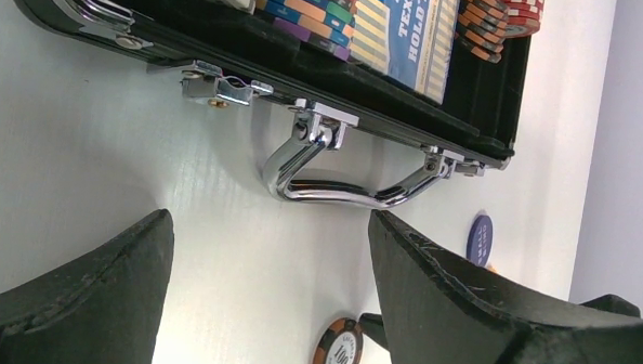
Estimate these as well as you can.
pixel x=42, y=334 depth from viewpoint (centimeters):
6.4
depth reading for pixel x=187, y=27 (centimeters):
10.7
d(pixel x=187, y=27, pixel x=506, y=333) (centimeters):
9.0
